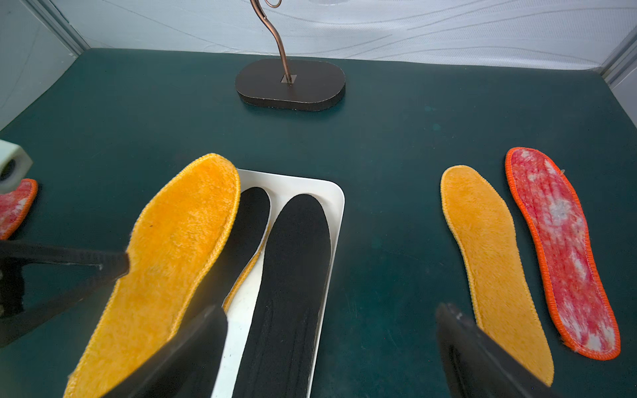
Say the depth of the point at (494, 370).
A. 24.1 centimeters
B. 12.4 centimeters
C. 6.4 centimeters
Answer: C
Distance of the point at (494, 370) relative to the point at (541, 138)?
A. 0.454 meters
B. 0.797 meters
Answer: A
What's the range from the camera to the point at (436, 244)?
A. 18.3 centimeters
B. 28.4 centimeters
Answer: B
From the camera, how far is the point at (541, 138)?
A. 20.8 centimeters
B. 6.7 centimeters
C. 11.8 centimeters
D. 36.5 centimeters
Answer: D
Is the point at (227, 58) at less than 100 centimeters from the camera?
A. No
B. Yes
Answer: B
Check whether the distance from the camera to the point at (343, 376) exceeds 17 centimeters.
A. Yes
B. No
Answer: A
